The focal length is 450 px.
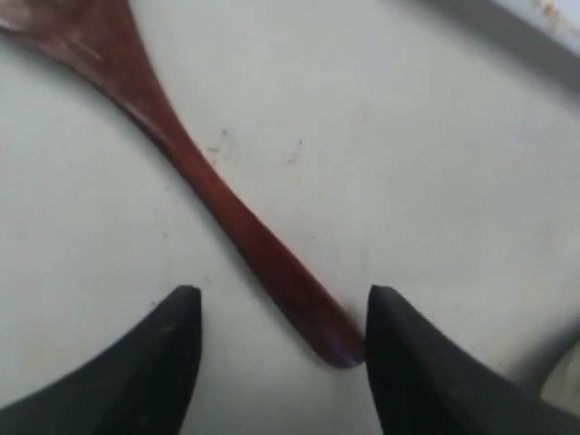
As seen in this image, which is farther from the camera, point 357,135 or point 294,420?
point 294,420

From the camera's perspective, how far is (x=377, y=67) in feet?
0.389

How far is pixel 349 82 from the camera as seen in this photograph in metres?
0.119

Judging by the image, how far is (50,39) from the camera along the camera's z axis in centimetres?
10.3

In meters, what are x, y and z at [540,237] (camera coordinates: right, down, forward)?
(0.079, 0.012, 0.141)

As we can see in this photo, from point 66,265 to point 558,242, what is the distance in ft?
0.496

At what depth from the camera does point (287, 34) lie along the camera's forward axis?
0.114 m

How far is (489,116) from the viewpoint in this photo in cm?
12.6

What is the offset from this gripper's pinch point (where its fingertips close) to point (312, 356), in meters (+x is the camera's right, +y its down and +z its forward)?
(0.008, 0.022, 0.033)

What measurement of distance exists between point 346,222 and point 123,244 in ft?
0.218

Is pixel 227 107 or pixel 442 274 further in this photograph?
pixel 442 274

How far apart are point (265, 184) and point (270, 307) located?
42 mm

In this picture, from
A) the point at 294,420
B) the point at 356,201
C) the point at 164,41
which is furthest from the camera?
the point at 294,420

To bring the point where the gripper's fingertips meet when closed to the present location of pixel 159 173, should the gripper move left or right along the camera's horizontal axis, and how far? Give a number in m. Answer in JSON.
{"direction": "left", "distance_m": 0.035}

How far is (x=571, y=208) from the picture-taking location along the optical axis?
0.454 ft

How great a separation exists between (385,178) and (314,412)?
9.1 centimetres

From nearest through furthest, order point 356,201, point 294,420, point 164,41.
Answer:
1. point 164,41
2. point 356,201
3. point 294,420

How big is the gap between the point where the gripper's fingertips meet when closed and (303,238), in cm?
2.6

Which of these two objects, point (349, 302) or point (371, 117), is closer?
point (371, 117)

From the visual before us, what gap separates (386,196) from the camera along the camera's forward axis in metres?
0.132

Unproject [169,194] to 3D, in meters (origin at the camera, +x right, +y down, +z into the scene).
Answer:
(-0.034, -0.001, 0.127)

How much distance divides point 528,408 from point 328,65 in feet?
0.285

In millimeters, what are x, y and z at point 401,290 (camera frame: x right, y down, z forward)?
(37, 30, 145)

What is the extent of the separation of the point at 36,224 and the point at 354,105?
9.5 centimetres

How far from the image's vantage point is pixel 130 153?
122mm

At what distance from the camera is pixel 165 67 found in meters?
0.114

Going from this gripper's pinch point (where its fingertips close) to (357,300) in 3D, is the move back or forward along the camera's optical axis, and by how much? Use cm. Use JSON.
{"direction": "forward", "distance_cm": 2.5}
